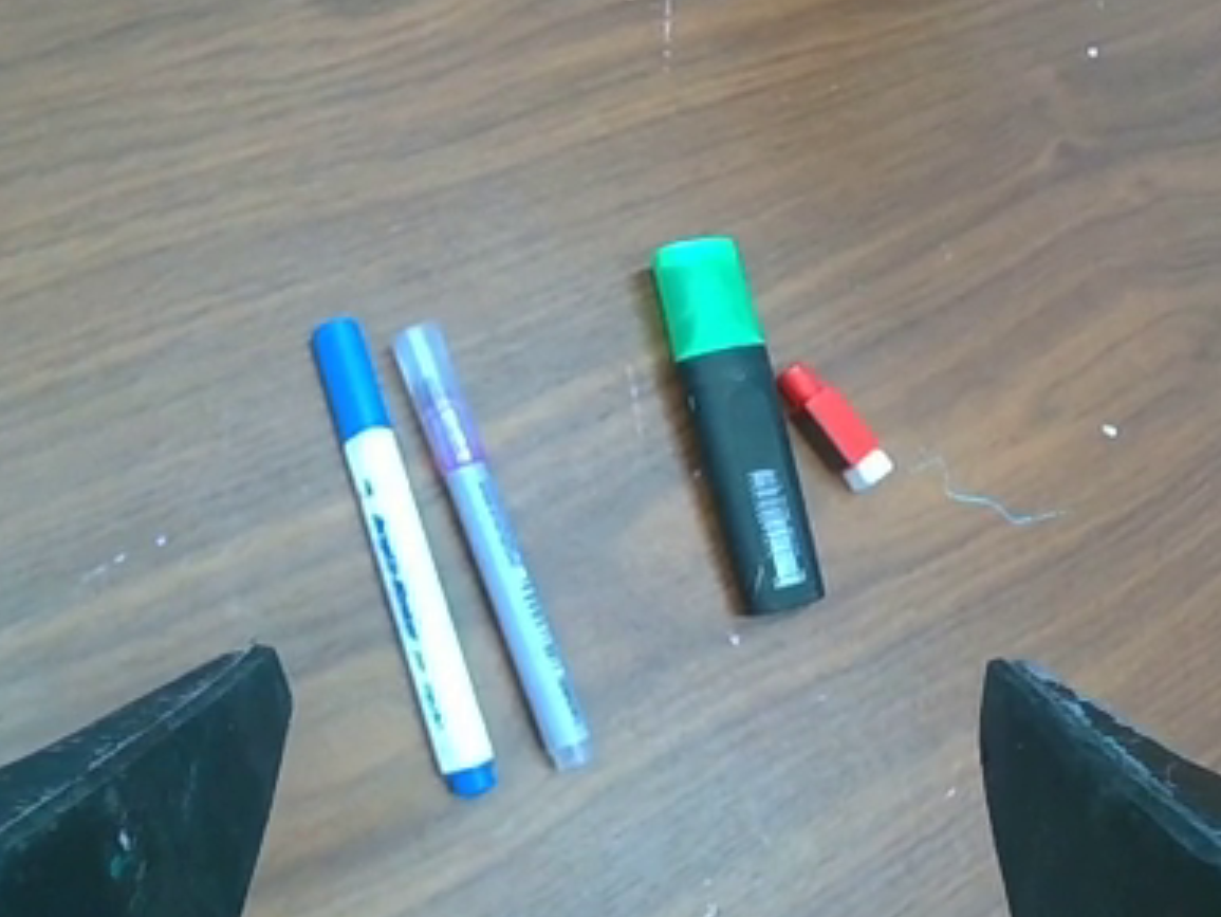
To line the small plastic pen cap near [699, 277] up vertically with the blue cap near [340, 344] in the picture, must the small plastic pen cap near [699, 277] slide to the right?

no

If the gripper were lined up over the small plastic pen cap near [699, 277] but meant to reach the blue cap near [340, 344], which way should it shift in the image, right or left?

left

